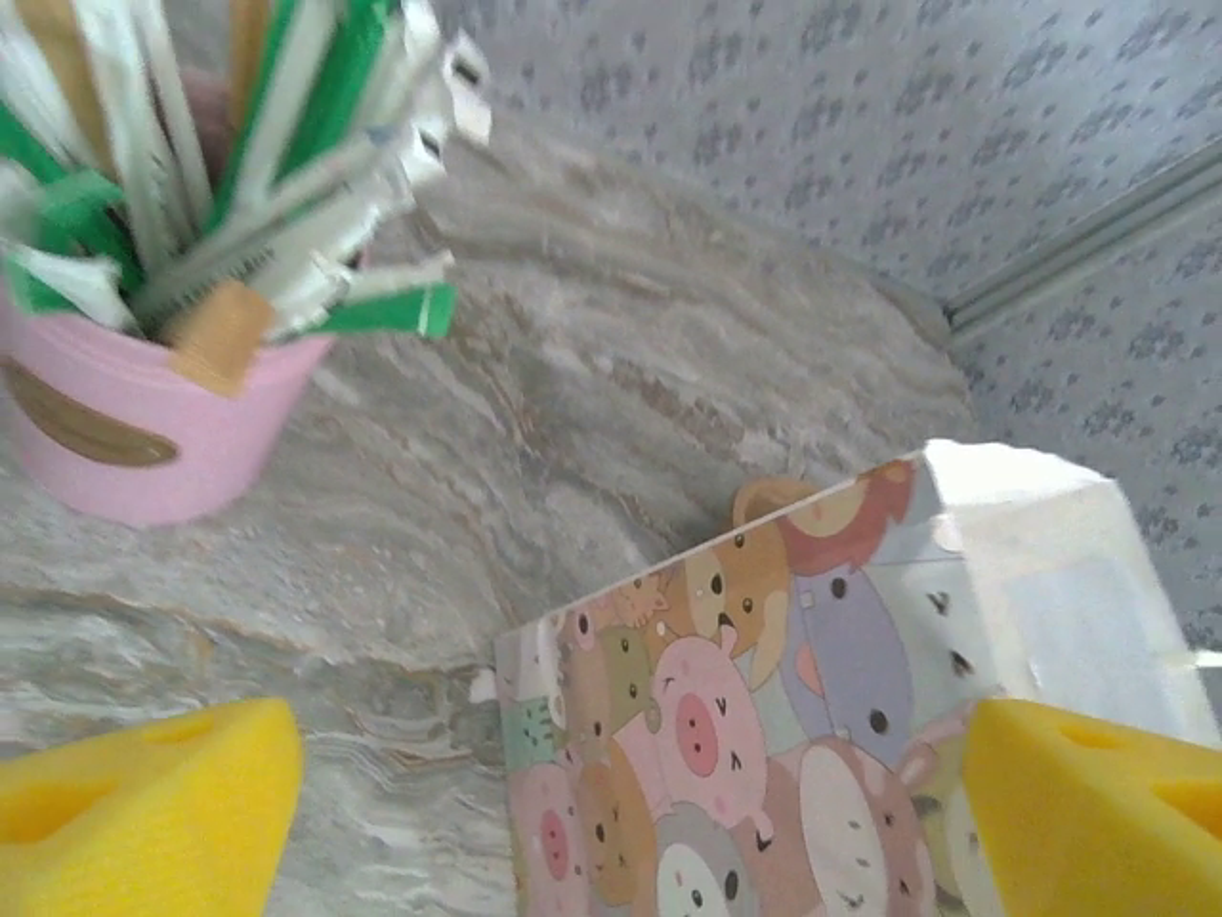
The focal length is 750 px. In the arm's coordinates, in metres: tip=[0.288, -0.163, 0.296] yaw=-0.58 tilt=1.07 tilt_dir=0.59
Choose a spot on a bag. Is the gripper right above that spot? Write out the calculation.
Bag: pixel (764, 707)
Going straight down, the gripper lands at: (224, 824)
Error right in the image ≈ 0.115 m
Error up in the image ≈ 0.030 m
Image right, in the arm's axes = (cos(yaw), sin(yaw)) = (cos(-0.58), sin(-0.58)) = (0.836, -0.548)
Image up, in the arm's axes = (-sin(yaw), cos(yaw)) = (0.548, 0.836)
Move = error right × image right + error up × image up = 0.115 × (0.836, -0.548) + 0.030 × (0.548, 0.836) = (0.113, -0.038) m
Target = tip + move = (0.288, -0.163) + (0.113, -0.038) = (0.401, -0.201) m
Length of the move = √(0.113² + (-0.038)²) = 0.119 m
Lined up (within 0.02 m)? 0.119 ≥ 0.02, so no
